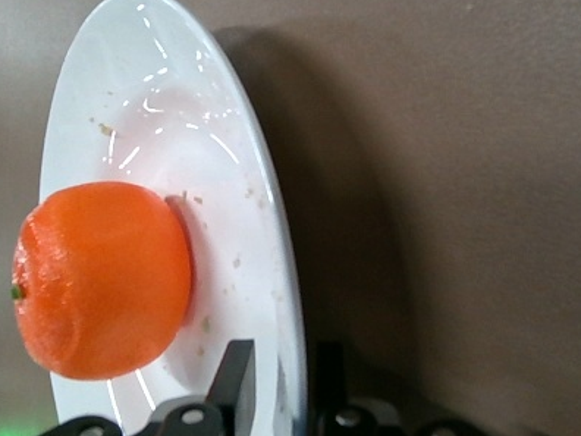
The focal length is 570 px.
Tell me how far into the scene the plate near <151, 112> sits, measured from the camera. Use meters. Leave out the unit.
0.236

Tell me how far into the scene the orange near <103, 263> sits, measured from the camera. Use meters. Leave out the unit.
0.196

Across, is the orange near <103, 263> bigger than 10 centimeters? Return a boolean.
False

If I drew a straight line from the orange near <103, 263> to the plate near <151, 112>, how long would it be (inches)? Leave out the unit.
2.7

